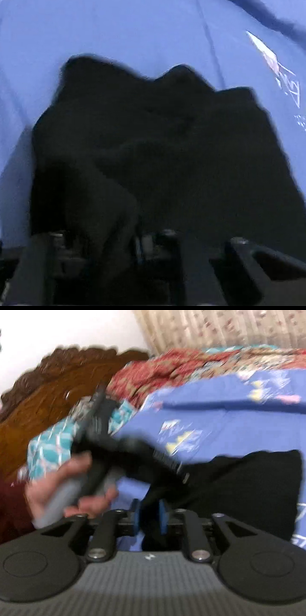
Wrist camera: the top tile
Query: What's the z-distance of the point at <24, 105> from the camera?
1) 34 millimetres
2) 191 millimetres
3) 108 millimetres
4) 61 millimetres
Result: 2
Query: What's the z-distance of the point at <65, 114> from the camera?
1) 82 millimetres
2) 177 millimetres
Result: 2
Query: What's the z-distance of the point at <135, 127> from the camera?
1) 181 millimetres
2) 295 millimetres
Result: 1
Query: What's the z-distance of the point at <149, 24> from the camera?
1) 333 millimetres
2) 175 millimetres
Result: 1
Query: What's the z-distance of the point at <43, 76> from the camera?
1) 464 millimetres
2) 44 millimetres
3) 211 millimetres
4) 96 millimetres
Result: 3
Query: What's the z-distance of the point at <62, 4> from the camera?
1) 256 millimetres
2) 525 millimetres
Result: 1
